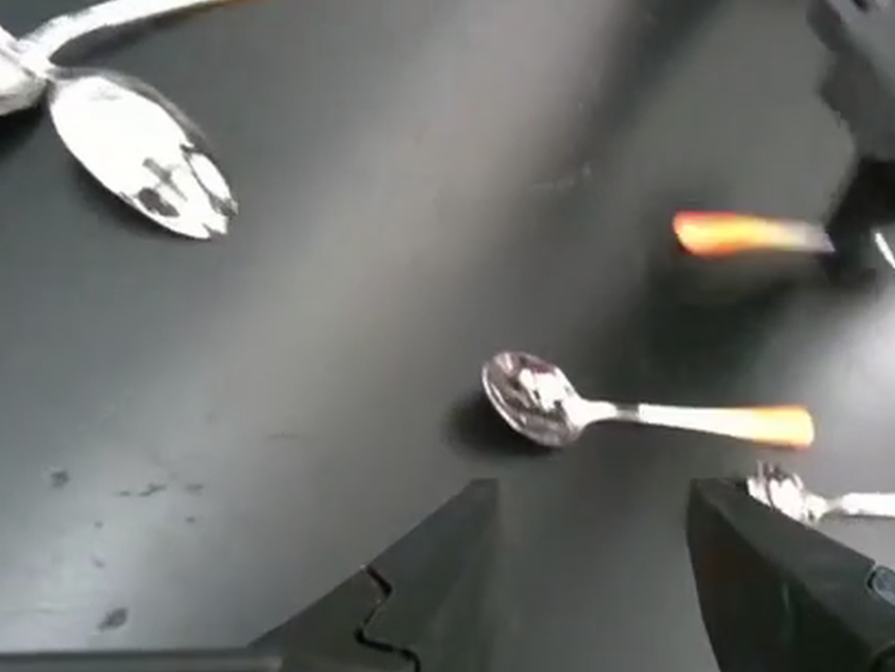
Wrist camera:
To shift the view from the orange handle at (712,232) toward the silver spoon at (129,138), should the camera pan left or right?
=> Left.
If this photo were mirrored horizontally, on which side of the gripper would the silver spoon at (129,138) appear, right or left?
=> Right.
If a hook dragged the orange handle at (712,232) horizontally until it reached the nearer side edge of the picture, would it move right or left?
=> Right.
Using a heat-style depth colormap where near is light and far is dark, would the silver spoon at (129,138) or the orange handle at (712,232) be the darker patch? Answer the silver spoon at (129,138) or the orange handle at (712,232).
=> The orange handle.
